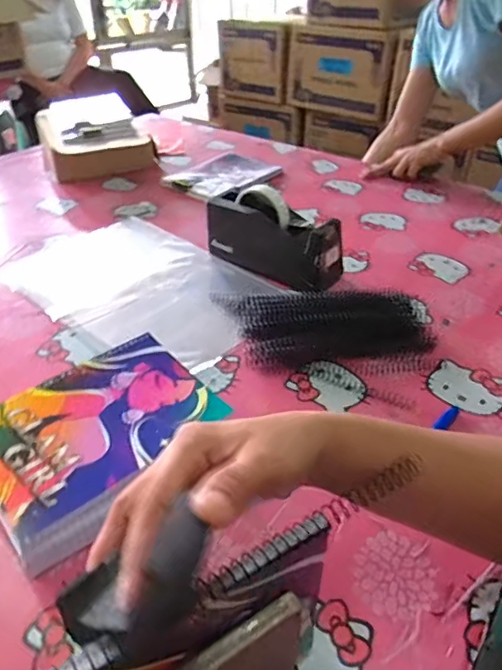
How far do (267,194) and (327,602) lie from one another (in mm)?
497

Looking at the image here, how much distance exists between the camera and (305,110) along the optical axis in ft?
6.63

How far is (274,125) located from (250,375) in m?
1.82

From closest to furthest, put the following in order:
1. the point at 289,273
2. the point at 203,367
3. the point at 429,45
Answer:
the point at 203,367 → the point at 289,273 → the point at 429,45

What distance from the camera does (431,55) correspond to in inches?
46.11

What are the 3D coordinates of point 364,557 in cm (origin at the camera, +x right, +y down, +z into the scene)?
(9.0, 17.5, 44.5)

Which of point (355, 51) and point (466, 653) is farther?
point (355, 51)

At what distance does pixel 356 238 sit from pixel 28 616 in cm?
66.5

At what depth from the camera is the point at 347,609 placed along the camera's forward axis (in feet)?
1.36

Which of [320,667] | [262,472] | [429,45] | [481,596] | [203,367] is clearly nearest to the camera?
[262,472]

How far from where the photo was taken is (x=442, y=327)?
664mm

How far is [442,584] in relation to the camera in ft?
1.41

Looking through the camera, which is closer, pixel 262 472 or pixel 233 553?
pixel 262 472

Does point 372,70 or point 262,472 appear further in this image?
point 372,70

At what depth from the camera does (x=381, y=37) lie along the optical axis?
1.69 m

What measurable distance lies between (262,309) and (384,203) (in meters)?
0.43

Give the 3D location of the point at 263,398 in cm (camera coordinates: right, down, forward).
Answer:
(1.3, 6.6, 58.2)

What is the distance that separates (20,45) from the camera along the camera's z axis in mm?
1855

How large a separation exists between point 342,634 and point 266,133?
2123 millimetres

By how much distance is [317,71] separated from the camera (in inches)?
74.89

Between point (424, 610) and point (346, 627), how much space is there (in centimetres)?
6.0

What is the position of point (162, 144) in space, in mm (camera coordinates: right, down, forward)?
(-227, -490, 1313)

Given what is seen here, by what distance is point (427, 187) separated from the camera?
1028mm
